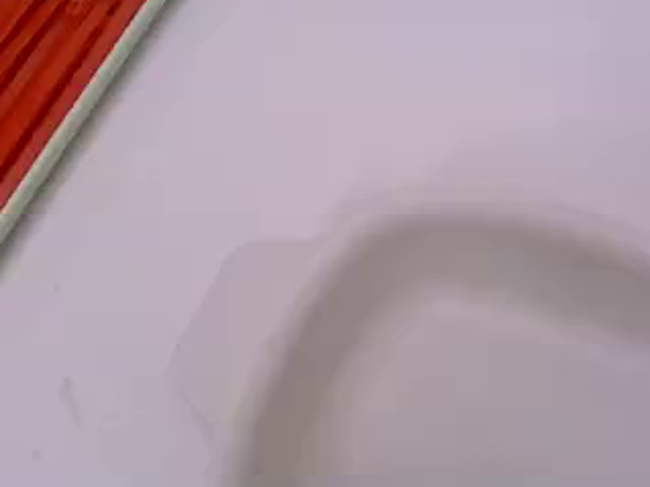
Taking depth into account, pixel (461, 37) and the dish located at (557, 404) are 150 mm apart.
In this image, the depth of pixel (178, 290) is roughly 288 mm.
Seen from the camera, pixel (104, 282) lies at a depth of 291 mm.
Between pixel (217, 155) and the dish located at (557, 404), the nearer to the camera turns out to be the dish located at (557, 404).
